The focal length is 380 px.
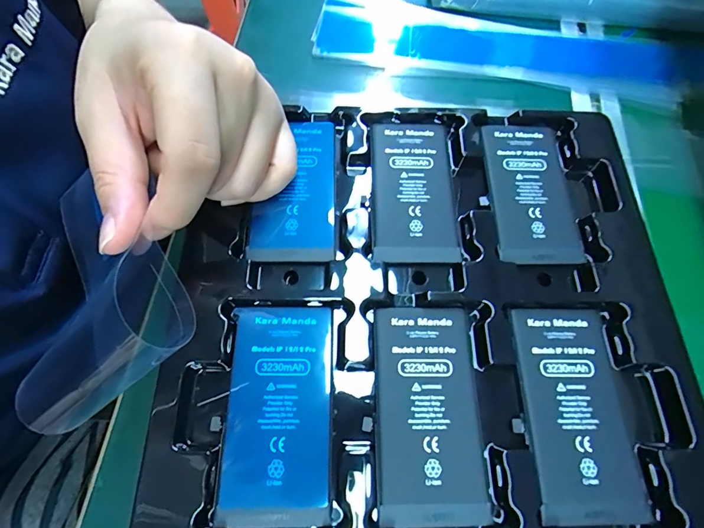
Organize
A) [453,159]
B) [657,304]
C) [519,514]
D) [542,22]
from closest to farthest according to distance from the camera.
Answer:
[519,514], [657,304], [453,159], [542,22]

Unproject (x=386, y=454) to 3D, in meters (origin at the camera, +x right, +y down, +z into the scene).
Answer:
(0.014, 0.077, 0.152)

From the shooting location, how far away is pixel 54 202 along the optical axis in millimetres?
198

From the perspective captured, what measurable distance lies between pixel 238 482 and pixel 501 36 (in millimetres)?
400

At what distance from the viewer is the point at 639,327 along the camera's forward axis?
171 mm

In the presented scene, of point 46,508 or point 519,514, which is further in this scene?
point 46,508

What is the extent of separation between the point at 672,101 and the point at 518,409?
331 millimetres

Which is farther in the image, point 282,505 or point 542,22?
point 542,22

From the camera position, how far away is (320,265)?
0.183 m

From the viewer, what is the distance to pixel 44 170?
0.194 meters

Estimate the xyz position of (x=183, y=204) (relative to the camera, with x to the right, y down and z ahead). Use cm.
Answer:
(-6.2, -2.2, 13.9)

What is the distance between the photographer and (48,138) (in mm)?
196

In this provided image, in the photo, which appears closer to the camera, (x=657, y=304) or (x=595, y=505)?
(x=595, y=505)

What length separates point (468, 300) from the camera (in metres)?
0.175

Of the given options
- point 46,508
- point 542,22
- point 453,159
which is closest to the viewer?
point 453,159

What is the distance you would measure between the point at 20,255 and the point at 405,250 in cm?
18.7

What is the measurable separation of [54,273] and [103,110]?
10.5 cm

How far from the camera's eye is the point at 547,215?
195mm

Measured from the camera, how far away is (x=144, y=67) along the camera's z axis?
0.432 feet

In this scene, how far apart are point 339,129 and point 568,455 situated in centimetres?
19.4

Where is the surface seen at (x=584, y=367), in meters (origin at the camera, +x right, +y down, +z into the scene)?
(0.103, 0.045, 0.167)

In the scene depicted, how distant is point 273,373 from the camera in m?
0.163
